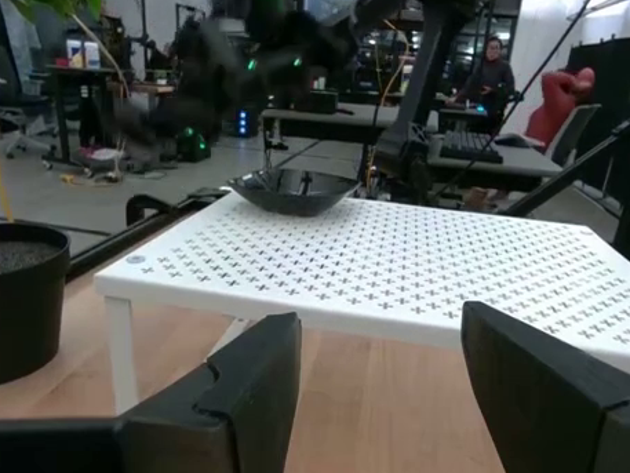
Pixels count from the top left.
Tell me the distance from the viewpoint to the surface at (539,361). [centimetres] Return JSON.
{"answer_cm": 7.1}

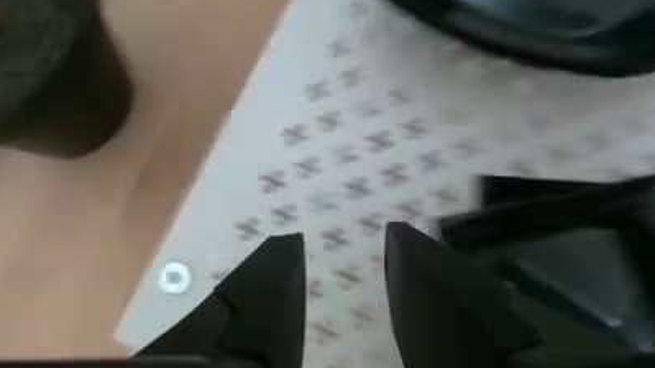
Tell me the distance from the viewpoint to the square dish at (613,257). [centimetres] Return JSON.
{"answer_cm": 13.5}

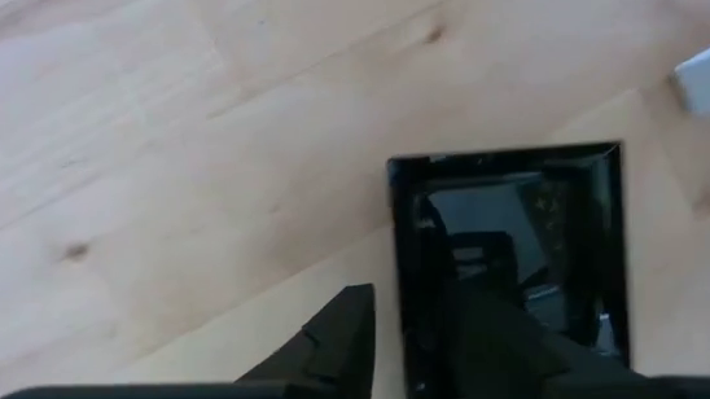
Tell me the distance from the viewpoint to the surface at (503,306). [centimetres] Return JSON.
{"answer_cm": 8.4}

